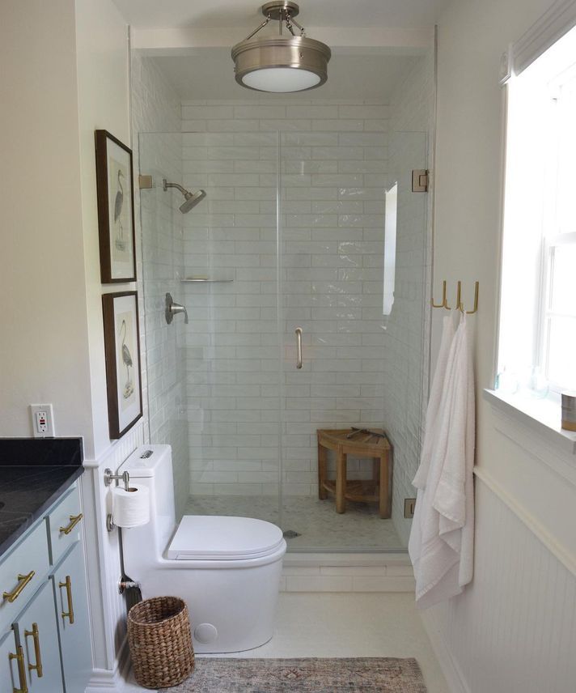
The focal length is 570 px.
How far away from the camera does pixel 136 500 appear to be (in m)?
2.15

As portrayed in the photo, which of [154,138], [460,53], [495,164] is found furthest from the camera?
[154,138]

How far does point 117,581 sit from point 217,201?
180 centimetres

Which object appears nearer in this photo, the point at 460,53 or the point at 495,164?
the point at 495,164

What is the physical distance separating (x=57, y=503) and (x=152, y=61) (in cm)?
221

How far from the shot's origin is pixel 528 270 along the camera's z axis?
1.71 m

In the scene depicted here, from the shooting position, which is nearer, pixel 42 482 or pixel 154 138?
pixel 42 482

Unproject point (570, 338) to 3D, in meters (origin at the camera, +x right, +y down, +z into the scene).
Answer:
(0.77, -0.02, 1.56)

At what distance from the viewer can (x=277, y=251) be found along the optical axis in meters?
2.91

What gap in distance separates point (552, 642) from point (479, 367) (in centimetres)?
86

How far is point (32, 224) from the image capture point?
196 centimetres

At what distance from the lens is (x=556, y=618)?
1364mm

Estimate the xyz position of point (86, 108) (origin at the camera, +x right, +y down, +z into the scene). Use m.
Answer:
(-0.70, -0.83, 1.99)

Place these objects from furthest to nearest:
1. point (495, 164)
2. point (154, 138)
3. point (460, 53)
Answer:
point (154, 138)
point (460, 53)
point (495, 164)

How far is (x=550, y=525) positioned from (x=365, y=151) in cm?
197

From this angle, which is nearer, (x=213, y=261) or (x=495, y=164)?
(x=495, y=164)

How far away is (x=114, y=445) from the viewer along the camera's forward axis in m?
2.25

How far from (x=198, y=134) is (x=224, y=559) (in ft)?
6.51

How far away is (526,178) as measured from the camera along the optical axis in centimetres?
168

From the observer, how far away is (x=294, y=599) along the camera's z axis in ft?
9.20

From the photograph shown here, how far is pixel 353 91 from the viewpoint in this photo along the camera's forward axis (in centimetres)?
334

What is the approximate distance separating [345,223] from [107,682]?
2.24 m

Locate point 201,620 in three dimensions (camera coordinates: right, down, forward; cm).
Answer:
(-36, 113, 237)
